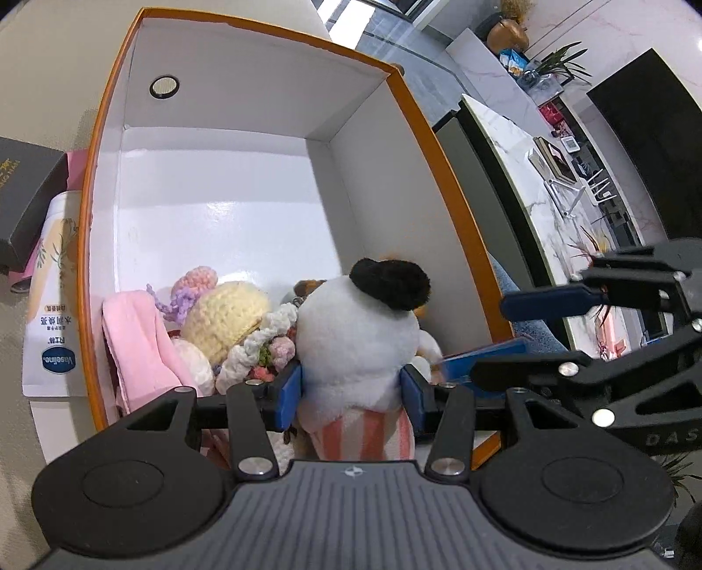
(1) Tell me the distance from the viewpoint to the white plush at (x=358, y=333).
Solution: Looks like 0.129 meters.
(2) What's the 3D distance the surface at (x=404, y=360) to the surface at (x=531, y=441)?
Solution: That's roughly 0.077 meters.
